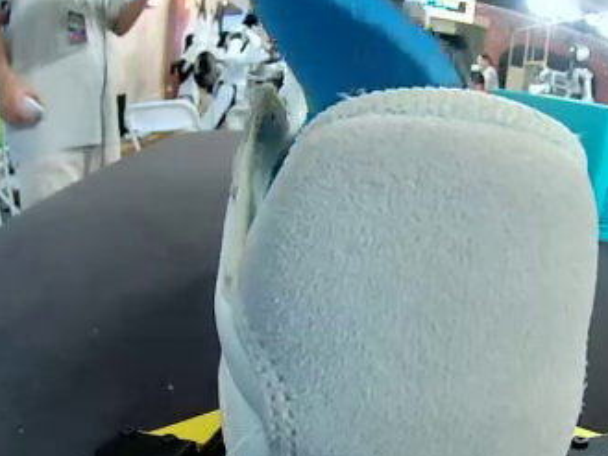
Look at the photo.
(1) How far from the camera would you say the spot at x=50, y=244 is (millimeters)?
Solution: 306
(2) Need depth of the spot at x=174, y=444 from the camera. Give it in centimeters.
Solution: 7.5
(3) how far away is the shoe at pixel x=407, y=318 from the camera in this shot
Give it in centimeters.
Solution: 4.8
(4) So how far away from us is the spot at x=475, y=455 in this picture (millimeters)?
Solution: 45
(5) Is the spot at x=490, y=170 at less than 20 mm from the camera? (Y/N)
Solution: N
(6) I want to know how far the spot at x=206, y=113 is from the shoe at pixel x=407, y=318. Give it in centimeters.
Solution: 347.0
